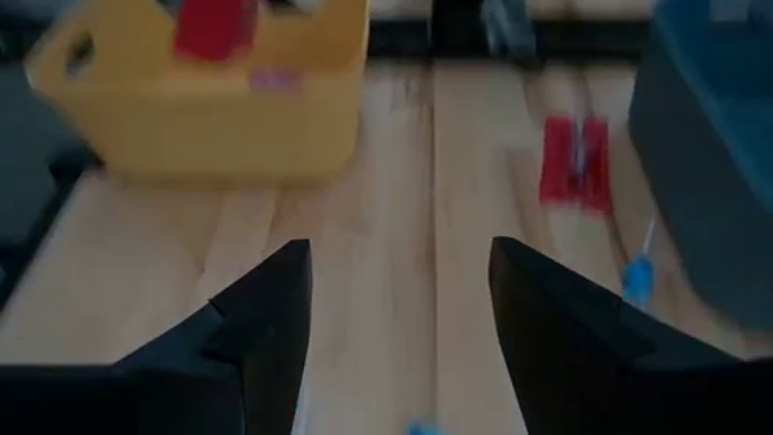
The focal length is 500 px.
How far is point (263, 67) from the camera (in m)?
0.552
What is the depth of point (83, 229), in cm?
44.2
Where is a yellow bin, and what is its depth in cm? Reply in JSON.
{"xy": [241, 120], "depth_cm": 38.6}
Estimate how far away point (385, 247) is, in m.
0.406
